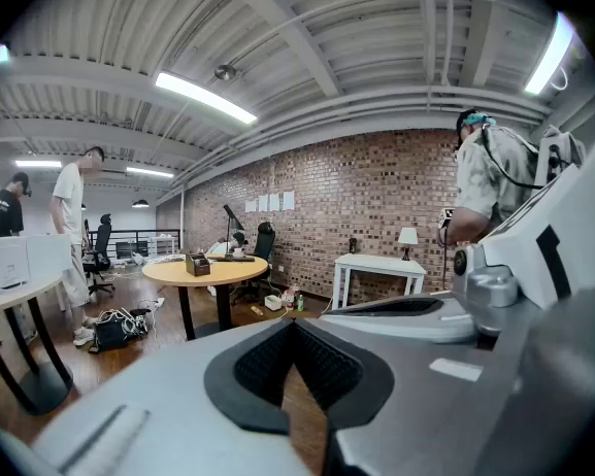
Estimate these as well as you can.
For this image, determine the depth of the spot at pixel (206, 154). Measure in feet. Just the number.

11.2

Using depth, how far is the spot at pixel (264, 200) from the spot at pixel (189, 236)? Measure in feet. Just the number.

11.9

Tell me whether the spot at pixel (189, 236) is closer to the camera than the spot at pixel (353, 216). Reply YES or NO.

NO.

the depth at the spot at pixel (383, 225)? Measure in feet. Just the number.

6.0

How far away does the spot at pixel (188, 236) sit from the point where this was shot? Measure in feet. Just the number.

15.4

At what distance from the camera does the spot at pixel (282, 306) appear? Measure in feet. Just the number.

6.7

